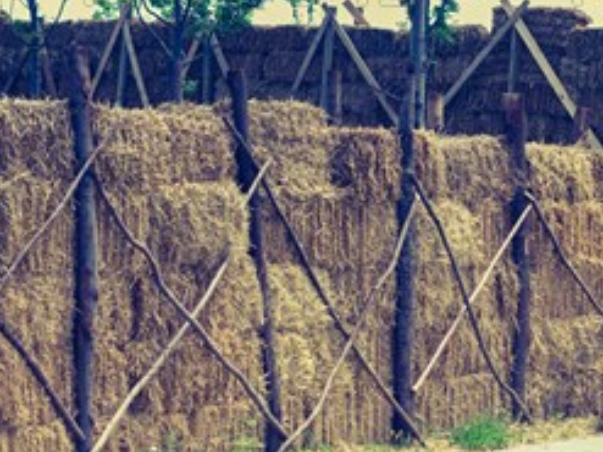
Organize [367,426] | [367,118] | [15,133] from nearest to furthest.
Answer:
[15,133] → [367,426] → [367,118]

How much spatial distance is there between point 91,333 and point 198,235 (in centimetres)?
110

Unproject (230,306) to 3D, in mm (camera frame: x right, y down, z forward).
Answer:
(-419, 477, 13923)

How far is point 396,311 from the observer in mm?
15620

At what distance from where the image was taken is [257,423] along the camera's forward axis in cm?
1419

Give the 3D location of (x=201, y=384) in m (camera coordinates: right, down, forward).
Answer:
(-0.58, 0.93, 13.72)

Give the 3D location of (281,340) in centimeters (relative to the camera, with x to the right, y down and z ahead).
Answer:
(-12, 70, 1440)

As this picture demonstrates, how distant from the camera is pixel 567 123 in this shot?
36408mm

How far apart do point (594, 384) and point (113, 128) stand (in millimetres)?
6341

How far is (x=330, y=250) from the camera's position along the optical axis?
48.9ft

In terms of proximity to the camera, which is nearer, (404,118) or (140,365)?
(140,365)

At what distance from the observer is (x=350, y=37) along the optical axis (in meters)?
37.9

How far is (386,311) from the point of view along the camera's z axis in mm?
15534

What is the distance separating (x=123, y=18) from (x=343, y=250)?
85.9ft

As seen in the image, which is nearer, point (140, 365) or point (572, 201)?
point (140, 365)

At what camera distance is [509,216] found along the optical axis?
17.1m

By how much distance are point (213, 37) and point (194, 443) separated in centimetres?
2563

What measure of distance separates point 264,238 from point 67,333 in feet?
6.34

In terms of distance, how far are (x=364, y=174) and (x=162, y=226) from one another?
2219 millimetres

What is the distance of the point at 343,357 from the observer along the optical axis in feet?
48.6

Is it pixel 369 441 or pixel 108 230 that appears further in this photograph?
pixel 369 441

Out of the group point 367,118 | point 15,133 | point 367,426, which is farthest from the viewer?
point 367,118

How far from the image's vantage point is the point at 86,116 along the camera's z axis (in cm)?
1267
